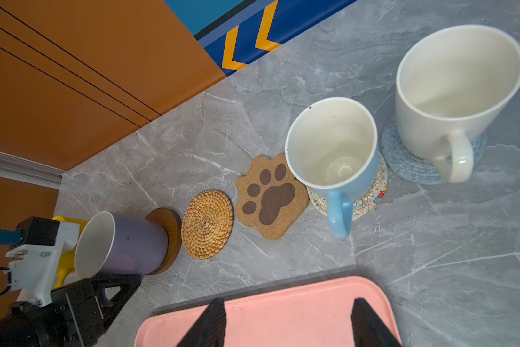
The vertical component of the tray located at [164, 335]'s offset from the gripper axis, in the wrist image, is 25.1 centimetres down.
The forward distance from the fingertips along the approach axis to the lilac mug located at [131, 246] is 17.8 centimetres.
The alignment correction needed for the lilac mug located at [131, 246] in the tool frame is 22.3 centimetres to the left and 12.2 centimetres down.
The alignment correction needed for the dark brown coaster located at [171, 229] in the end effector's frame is 20.4 centimetres to the left and 14.5 centimetres down.
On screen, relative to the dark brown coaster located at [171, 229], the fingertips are lower.
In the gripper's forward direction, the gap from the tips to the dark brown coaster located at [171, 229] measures 24.3 centimetres.
